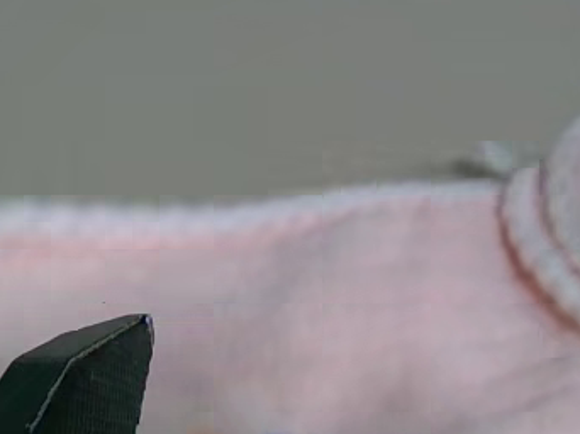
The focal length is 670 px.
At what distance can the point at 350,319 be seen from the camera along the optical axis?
0.595ft

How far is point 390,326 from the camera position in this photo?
0.183 metres

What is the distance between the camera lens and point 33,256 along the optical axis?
0.168 meters

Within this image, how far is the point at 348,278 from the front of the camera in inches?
7.55

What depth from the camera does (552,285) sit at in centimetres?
20.7

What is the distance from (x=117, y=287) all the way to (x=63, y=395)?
4.07 inches

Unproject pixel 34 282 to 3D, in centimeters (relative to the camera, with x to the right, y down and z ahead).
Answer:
(-6.2, 1.6, 16.5)

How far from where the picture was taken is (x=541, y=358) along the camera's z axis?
19.0 cm

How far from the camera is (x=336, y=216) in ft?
0.700

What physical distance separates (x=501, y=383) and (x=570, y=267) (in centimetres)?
5.5

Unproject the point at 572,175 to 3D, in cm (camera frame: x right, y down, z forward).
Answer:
(10.1, -1.5, 23.7)

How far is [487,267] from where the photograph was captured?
0.700 ft

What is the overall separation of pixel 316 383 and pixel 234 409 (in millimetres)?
22

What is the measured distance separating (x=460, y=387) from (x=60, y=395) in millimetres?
128

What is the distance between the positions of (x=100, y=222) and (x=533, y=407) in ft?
0.418

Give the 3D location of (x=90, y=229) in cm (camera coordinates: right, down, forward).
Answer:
(-5.2, 0.4, 17.8)

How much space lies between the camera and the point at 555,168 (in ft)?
0.786
